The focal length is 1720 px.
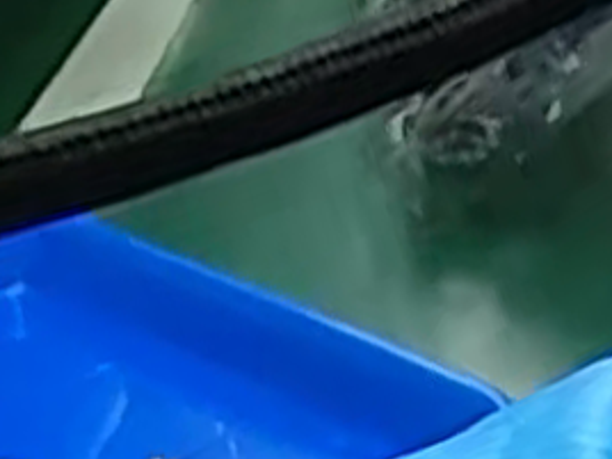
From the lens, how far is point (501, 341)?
66.8 cm

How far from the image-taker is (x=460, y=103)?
662 millimetres

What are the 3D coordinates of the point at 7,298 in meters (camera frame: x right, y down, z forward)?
(-0.110, 0.025, 0.632)

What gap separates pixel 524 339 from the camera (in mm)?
672

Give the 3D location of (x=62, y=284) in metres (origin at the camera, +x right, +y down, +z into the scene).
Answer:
(-0.091, 0.020, 0.636)

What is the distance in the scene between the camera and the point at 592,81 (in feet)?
2.131

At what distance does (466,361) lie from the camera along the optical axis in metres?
0.666

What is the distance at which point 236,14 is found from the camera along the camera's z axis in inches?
41.20

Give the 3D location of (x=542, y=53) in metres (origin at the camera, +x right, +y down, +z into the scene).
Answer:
(0.090, -0.067, 0.665)

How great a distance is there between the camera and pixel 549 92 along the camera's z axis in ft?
2.207

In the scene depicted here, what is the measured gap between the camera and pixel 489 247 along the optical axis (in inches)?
25.90

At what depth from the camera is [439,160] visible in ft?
2.211
